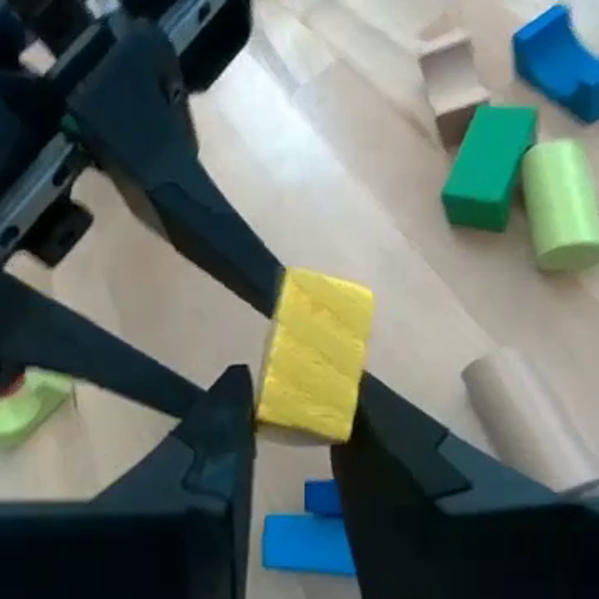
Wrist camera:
### Actual length of the green cylinder seen at (558, 175), please.
about 6.6 cm

### I want to know how far the short blue block seen at (591, 84) is from the camera.
about 26.9 cm

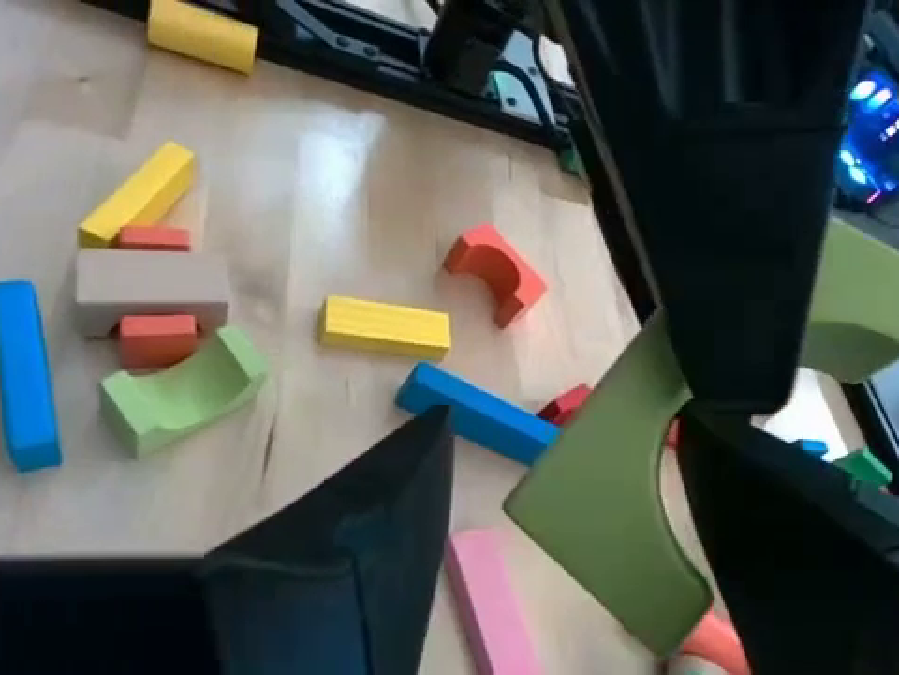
### Actual length of the yellow block seen at (364, 325), please.
about 7.2 cm

### I want to know how far the yellow block seen at (364, 325) is from the camera.
about 33.2 cm

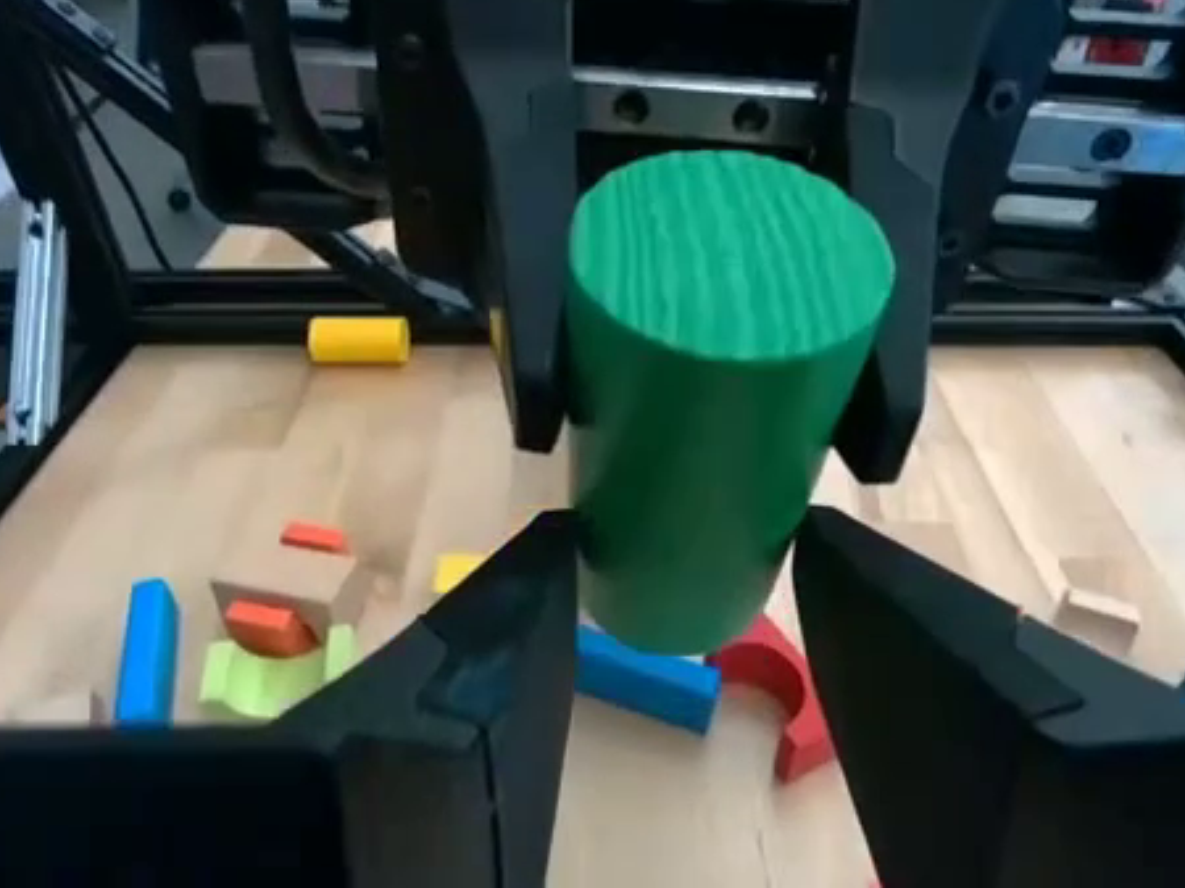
### I want to know how far the green cylinder seen at (733, 259) is from the camera.
about 7.7 cm

